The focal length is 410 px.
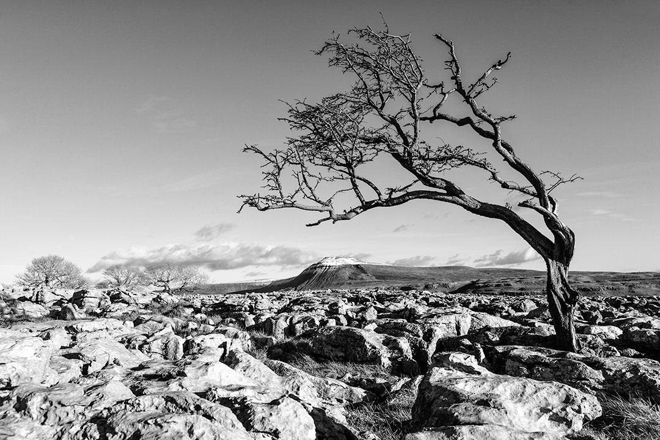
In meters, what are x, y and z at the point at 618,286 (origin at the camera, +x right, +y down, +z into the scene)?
(44.84, 10.30, 62.97)

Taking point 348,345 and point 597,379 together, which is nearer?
point 597,379

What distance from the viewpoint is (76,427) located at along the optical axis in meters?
4.54

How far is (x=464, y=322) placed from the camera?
1490 centimetres

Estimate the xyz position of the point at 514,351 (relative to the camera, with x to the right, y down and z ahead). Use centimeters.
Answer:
(442, 315, 970)

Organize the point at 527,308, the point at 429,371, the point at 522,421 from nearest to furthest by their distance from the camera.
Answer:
the point at 522,421 → the point at 429,371 → the point at 527,308

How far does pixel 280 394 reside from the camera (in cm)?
607

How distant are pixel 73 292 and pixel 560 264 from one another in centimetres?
3613

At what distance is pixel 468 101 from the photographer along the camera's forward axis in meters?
12.4

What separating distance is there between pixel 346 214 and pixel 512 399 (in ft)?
22.9

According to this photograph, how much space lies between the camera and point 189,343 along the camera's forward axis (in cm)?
1127

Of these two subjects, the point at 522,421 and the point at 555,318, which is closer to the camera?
the point at 522,421

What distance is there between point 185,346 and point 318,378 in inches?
176

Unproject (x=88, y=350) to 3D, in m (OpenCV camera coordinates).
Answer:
(-4.97, 2.69, 8.37)

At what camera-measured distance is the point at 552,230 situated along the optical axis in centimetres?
1137

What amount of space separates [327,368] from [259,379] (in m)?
3.88

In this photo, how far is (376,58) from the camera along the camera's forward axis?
12.9 m

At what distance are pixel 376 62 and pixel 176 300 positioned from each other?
28.2 m

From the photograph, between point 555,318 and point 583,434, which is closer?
point 583,434

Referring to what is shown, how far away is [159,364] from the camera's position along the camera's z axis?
7.77 m

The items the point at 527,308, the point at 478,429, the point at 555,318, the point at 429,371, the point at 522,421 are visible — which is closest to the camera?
the point at 478,429

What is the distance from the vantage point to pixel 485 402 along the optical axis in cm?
559

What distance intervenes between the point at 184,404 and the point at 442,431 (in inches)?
124
